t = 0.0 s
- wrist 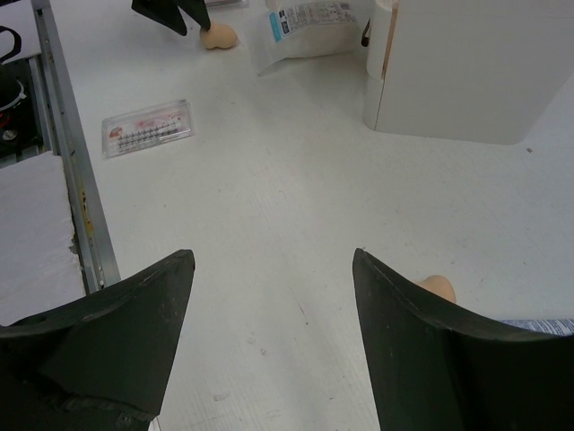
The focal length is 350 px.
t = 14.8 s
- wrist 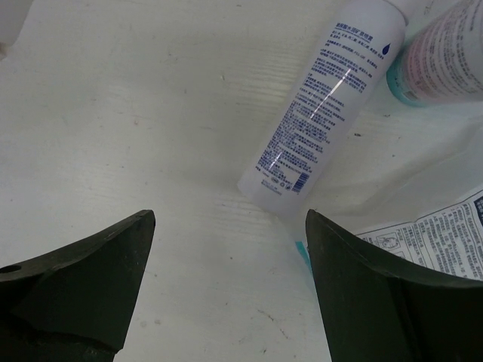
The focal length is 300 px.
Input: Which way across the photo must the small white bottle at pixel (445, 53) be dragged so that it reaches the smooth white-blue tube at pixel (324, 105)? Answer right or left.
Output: Left
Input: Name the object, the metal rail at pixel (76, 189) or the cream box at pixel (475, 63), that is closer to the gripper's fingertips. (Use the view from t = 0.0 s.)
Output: The cream box
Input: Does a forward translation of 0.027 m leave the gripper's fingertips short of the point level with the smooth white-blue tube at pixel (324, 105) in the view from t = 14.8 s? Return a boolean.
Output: True
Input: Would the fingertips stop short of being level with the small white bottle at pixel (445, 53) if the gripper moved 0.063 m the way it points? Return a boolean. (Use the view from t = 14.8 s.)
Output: False
